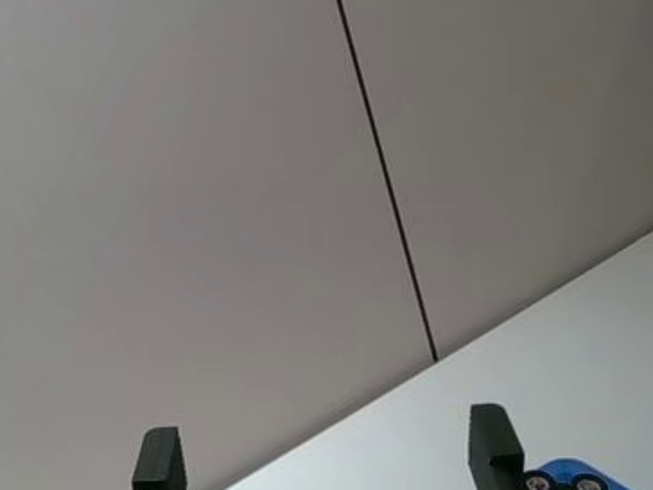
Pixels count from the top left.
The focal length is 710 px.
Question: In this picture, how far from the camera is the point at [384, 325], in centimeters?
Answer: Looks like 58.5 cm.

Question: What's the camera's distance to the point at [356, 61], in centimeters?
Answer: About 52.7 cm from the camera.

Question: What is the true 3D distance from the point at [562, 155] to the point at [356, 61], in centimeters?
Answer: Somewhere around 23.0 cm.

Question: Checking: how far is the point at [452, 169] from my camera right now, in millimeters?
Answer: Around 588 mm.

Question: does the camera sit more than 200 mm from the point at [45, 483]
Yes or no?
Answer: yes

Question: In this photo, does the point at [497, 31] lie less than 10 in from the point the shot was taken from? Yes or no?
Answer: no

